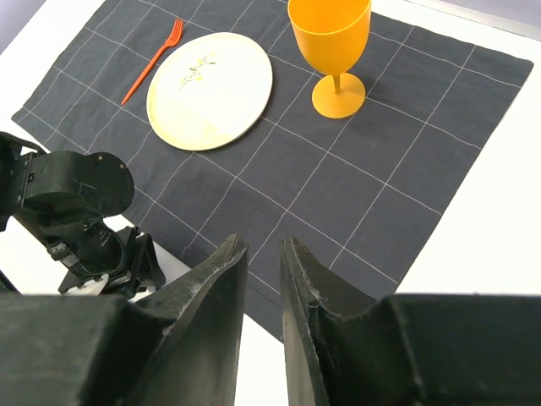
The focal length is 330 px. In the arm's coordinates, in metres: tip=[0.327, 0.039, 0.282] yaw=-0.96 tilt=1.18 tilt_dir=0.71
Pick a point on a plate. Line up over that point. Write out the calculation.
Plate: at (209, 92)
Spot straight below the gripper: (320, 280)
Gap right in the image: about -0.162 m
Gap up in the image: about 0.289 m
Image right, in the arm's axes = (cos(yaw), sin(yaw)) = (cos(-0.96), sin(-0.96)) = (0.574, -0.819)
Image up, in the arm's axes = (-sin(yaw), cos(yaw)) = (0.819, 0.574)
Move = gap right * image right + gap up * image up = -0.162 * (0.574, -0.819) + 0.289 * (0.819, 0.574) = (0.144, 0.299) m
Goal = tip + move = (0.327, 0.039) + (0.144, 0.299) = (0.471, 0.338) m
Length of the move = sqrt(0.144^2 + 0.299^2) = 0.332 m
Already lined up (within 0.02 m)? 0.332 >= 0.02, so no
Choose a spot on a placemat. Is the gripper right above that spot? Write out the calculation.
Placemat: at (361, 186)
Spot straight below the gripper: (320, 280)
Gap right in the image: about 0.058 m
Gap up in the image: about 0.117 m
Image right, in the arm's axes = (cos(yaw), sin(yaw)) = (cos(-0.96), sin(-0.96)) = (0.574, -0.819)
Image up, in the arm's axes = (-sin(yaw), cos(yaw)) = (0.819, 0.574)
Move = gap right * image right + gap up * image up = 0.058 * (0.574, -0.819) + 0.117 * (0.819, 0.574) = (0.129, 0.020) m
Goal = tip + move = (0.327, 0.039) + (0.129, 0.020) = (0.456, 0.059) m
Length of the move = sqrt(0.129^2 + 0.020^2) = 0.131 m
Lined up (within 0.02 m)? 0.131 >= 0.02, so no
